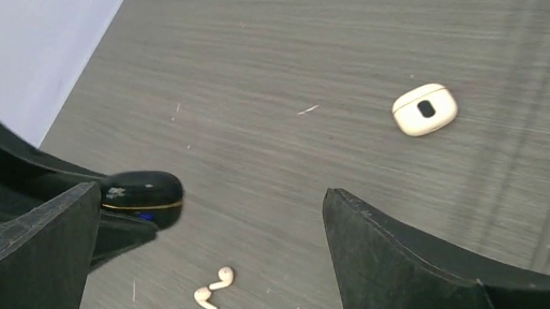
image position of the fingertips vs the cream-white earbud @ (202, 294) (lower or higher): higher
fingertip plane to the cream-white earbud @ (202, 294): 3in
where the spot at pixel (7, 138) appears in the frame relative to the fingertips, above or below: above
